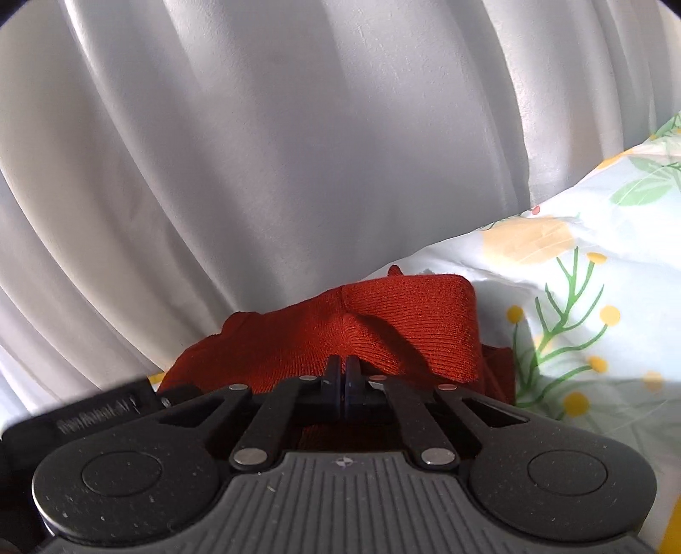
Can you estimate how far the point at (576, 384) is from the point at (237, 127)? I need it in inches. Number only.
11.8
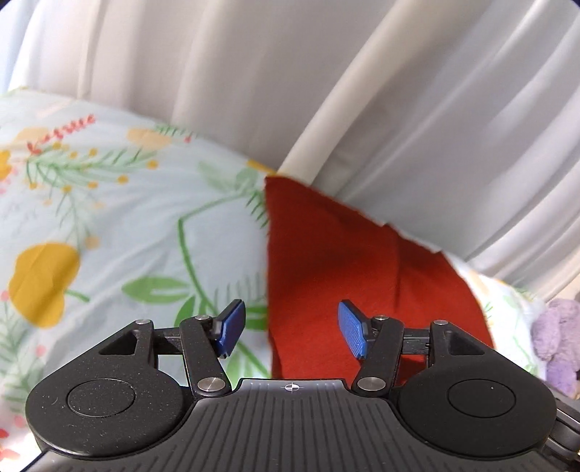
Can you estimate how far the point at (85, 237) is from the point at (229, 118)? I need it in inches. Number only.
10.1
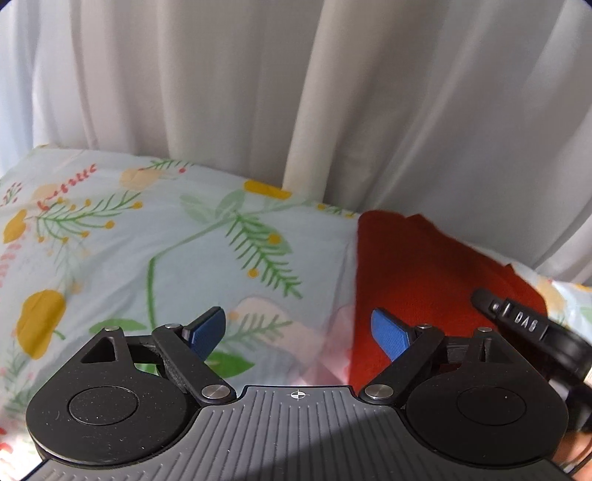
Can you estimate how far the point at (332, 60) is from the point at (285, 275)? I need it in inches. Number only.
8.4
